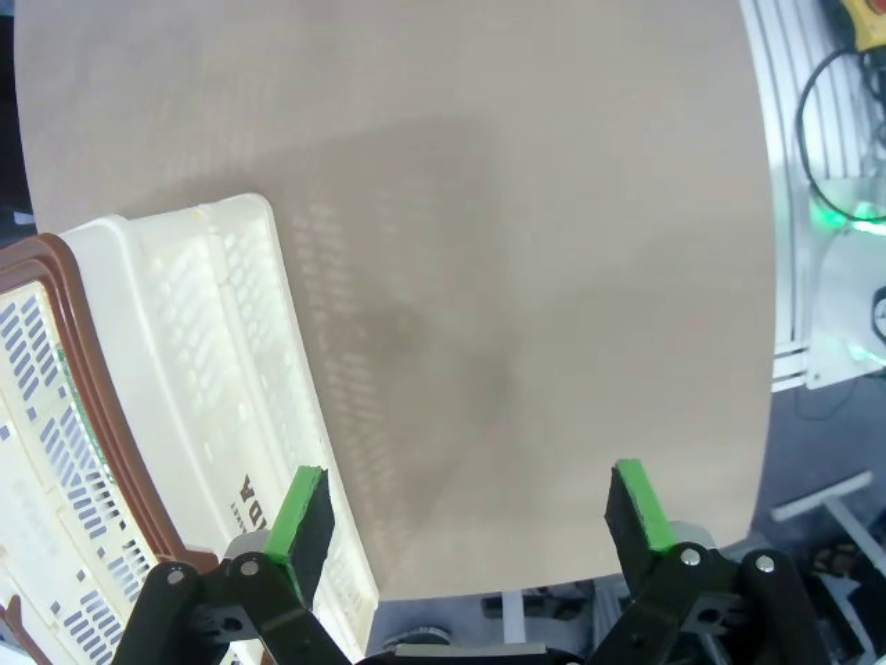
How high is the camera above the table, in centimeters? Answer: Around 33.0 cm.
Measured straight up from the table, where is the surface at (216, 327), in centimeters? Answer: Around 10.4 cm.
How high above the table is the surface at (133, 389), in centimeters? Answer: Around 18.5 cm.
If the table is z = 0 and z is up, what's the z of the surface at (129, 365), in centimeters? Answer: Around 18.4 cm.
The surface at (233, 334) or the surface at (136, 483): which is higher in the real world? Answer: The surface at (136, 483).
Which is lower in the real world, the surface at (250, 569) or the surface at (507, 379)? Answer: The surface at (507, 379).
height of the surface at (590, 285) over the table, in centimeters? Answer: Around 0.0 cm.
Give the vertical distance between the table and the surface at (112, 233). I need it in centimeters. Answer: Around 17.1 cm.
